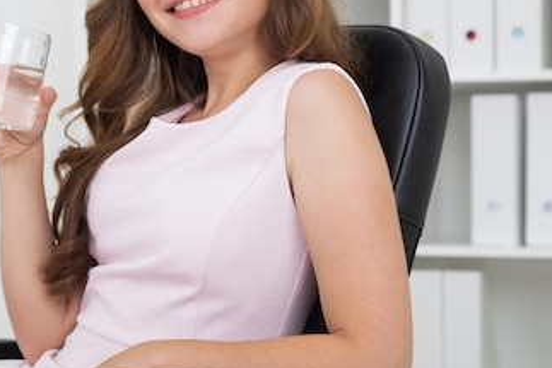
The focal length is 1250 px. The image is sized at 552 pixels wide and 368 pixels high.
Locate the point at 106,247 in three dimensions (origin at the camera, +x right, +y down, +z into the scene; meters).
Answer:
(-0.21, 0.08, 1.53)

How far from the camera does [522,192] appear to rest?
2545 millimetres

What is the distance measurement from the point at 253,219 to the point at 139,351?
0.24 m

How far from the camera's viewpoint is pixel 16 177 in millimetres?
1598

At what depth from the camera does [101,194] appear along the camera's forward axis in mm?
1569

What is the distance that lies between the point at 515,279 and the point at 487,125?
437mm

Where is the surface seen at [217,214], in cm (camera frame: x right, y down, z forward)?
(-7, 3, 142)

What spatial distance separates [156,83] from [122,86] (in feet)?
0.16

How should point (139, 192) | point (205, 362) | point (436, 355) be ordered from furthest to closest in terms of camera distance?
point (436, 355)
point (139, 192)
point (205, 362)

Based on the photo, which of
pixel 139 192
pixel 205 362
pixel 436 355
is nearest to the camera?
pixel 205 362

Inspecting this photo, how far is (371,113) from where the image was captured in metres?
1.51

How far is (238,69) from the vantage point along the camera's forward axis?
162cm

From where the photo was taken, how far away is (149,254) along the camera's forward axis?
1470 millimetres

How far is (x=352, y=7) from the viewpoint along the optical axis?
2.90 metres

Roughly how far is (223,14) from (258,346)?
468 millimetres

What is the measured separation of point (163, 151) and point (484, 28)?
1.15 metres

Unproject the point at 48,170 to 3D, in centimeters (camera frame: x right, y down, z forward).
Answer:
(-52, -3, 283)

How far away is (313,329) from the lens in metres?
1.47

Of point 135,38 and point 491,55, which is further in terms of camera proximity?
point 491,55

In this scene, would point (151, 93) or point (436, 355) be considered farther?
point (436, 355)

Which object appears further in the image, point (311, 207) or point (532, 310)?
point (532, 310)

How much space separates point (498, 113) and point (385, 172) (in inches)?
49.2

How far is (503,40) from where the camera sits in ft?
8.29
